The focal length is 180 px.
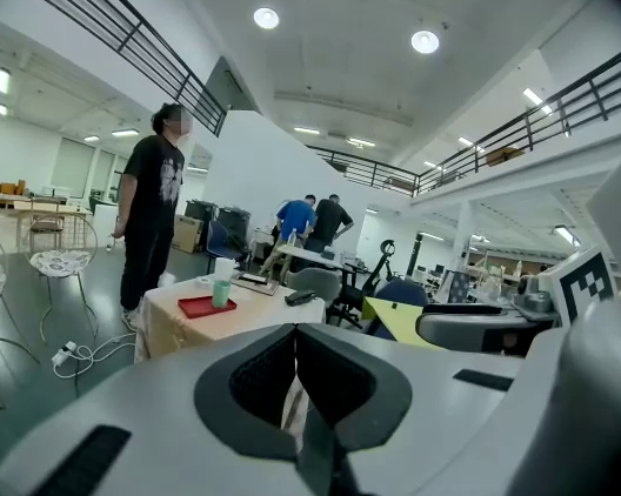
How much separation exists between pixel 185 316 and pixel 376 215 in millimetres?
5819

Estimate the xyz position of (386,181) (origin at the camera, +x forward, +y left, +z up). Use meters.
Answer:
(5.064, -2.354, 2.009)

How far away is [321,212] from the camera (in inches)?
104.19

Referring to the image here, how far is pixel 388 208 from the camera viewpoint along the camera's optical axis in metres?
5.185

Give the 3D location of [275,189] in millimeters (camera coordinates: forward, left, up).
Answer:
(3562, 722, 1231)

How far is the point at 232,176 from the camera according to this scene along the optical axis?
11.492ft

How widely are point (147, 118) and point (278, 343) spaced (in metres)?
3.919

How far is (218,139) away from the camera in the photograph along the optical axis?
3.469 m

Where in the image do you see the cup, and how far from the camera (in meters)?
(221, 293), 0.569 meters

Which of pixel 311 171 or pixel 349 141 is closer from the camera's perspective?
pixel 311 171

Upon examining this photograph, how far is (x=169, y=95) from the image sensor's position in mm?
1841

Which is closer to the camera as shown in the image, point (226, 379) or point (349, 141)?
point (226, 379)

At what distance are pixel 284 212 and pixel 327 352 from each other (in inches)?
103.58

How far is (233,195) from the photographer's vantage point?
3517mm

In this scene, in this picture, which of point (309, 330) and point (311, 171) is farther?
point (311, 171)

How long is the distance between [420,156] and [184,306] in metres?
6.925

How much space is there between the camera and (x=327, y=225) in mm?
2640

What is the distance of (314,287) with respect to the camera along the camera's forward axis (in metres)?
1.304
